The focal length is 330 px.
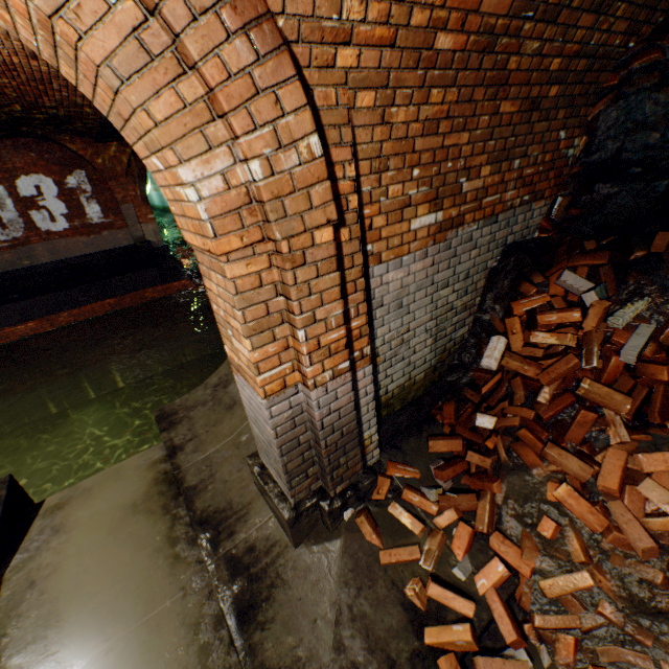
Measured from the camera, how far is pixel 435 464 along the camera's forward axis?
3.13 metres

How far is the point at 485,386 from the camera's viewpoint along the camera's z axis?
3.49 m

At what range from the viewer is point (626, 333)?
253 centimetres

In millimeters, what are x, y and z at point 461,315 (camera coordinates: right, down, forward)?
(1351, -206, 3559)

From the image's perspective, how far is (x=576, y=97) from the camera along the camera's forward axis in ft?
10.7

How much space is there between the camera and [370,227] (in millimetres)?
2436

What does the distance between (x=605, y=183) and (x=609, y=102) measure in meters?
0.79

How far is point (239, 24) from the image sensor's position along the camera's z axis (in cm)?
137

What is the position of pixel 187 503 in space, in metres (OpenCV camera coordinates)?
(-1.51, 1.74, 3.45)

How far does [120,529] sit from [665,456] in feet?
15.4

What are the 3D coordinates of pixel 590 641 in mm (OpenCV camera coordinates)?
(1637, 1965, 2143)

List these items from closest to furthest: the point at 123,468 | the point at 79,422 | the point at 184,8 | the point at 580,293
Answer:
the point at 184,8 < the point at 580,293 < the point at 123,468 < the point at 79,422

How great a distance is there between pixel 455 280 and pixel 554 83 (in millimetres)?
1864

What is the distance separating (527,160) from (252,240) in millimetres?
2984

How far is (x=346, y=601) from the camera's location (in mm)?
2449

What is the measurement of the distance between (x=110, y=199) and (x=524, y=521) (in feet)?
53.7

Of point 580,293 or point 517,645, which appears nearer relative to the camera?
point 517,645

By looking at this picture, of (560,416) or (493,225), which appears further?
(493,225)

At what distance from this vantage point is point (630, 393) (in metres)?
2.56

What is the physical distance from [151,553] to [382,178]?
385cm

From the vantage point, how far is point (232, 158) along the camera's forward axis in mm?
1639

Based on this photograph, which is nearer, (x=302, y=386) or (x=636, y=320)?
(x=302, y=386)

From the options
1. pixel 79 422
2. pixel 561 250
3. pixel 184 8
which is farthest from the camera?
pixel 79 422
